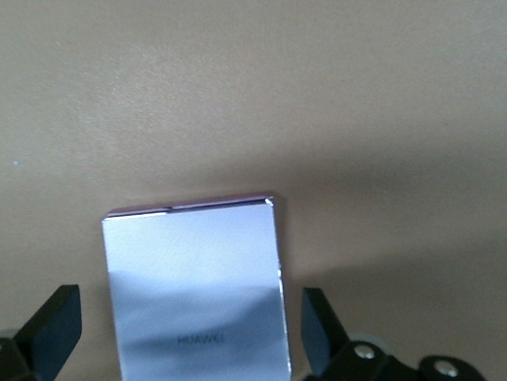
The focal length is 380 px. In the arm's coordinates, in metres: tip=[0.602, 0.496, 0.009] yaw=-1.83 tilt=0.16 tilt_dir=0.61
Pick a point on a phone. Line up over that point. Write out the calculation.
Phone: pixel (194, 266)
Where the gripper would land: (195, 297)
Gap right in the picture: about 0.001 m
Gap up in the picture: about 0.015 m
Picture right, in the arm's axes = (cos(yaw), sin(yaw)) = (cos(-1.83), sin(-1.83)) = (-0.256, -0.967)
Picture up, in the arm's axes = (-sin(yaw), cos(yaw)) = (0.967, -0.256)
Move = gap right * picture right + gap up * picture up = 0.001 * (-0.256, -0.967) + 0.015 * (0.967, -0.256) = (0.014, -0.005) m
Goal = tip + move = (0.602, 0.496) + (0.014, -0.005) = (0.616, 0.491) m
Distance to move = sqrt(0.014^2 + (-0.005)^2) = 0.015 m
Lined up before moving (within 0.02 m)? 0.015 < 0.02, so yes
